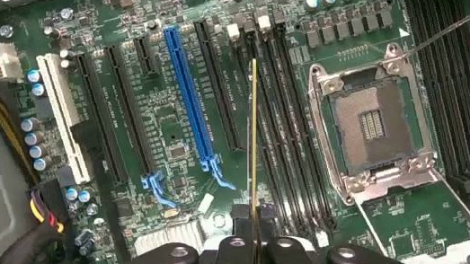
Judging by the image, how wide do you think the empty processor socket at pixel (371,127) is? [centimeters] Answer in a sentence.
The true width of the empty processor socket at pixel (371,127) is 7.7 centimeters.
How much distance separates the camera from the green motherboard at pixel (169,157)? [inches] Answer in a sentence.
The green motherboard at pixel (169,157) appears at a camera distance of 9.6 inches.
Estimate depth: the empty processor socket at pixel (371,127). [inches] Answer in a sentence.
The empty processor socket at pixel (371,127) sits 9.7 inches from the camera.
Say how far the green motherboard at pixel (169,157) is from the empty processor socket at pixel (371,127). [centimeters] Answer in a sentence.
The vector from the green motherboard at pixel (169,157) to the empty processor socket at pixel (371,127) has a length of 14.2 centimeters.
